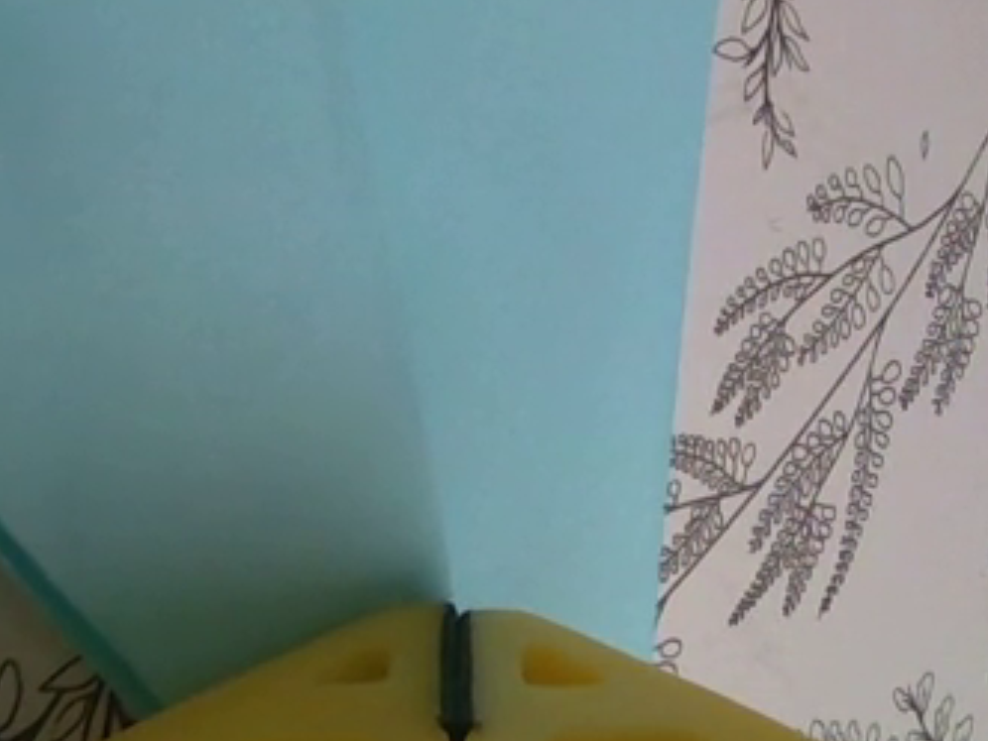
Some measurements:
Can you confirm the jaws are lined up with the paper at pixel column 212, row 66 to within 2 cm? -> no
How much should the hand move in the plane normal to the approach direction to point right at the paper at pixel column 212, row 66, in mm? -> left: 17 mm; up: 48 mm
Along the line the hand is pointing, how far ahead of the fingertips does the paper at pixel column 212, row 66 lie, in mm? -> 7 mm
